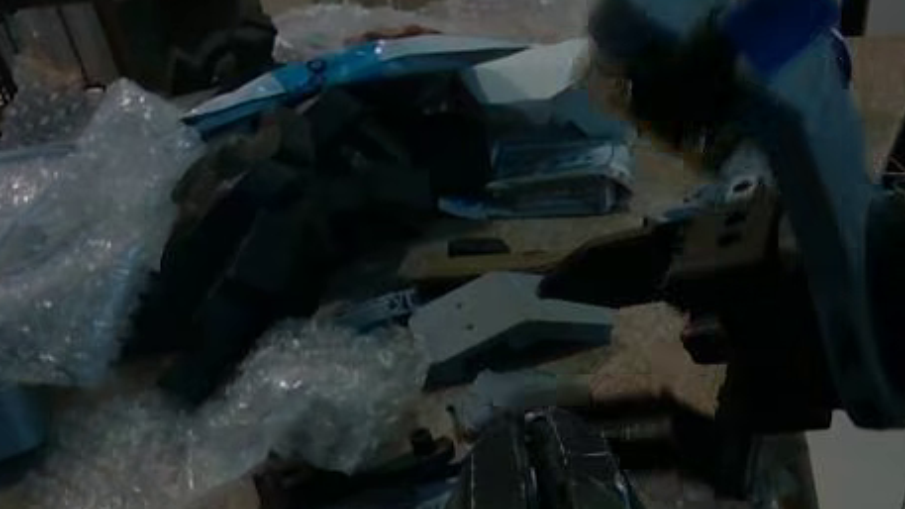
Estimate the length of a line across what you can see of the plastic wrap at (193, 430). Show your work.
Actual size ≈ 15.2 cm
Endpoints: (26, 476), (424, 369)
Size in the image = √((424 - 26)² + (476 - 369)²) = 412 px
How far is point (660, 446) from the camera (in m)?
0.222
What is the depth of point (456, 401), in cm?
30.4
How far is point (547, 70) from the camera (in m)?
0.470
